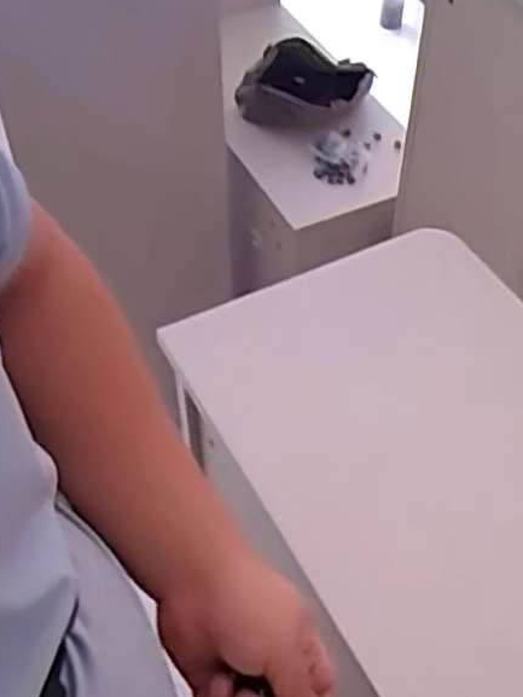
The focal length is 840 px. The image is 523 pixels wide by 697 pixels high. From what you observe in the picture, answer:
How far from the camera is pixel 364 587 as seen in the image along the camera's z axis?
708 millimetres

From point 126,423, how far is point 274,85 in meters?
1.026

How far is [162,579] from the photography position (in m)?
0.544

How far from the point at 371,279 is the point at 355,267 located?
0.079 feet

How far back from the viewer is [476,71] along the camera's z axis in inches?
41.28

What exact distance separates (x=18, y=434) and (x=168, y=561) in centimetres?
21.4

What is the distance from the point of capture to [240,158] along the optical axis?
1.493 metres

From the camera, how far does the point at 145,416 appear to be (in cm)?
54.0

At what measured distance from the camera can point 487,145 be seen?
1093mm

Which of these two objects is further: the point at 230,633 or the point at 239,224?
the point at 239,224

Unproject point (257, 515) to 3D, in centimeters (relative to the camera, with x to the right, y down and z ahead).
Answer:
(-0.1, 12.9, 66.5)

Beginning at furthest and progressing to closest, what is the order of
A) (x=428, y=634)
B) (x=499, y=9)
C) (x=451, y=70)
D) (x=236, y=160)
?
(x=236, y=160) > (x=451, y=70) > (x=499, y=9) > (x=428, y=634)

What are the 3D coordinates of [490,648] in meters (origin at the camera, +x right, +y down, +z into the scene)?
(0.191, 0.249, 0.692)

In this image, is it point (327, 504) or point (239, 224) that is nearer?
point (327, 504)

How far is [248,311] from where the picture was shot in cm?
79.7

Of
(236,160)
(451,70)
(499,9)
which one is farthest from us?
(236,160)

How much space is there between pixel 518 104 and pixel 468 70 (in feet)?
0.341

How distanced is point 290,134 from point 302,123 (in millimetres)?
34

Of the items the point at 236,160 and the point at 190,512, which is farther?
the point at 236,160

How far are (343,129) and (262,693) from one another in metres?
1.132

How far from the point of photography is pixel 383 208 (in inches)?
54.98

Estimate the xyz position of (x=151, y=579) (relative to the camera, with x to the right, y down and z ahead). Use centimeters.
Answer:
(-6.7, 14.4, 54.6)

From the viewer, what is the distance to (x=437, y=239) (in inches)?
33.42
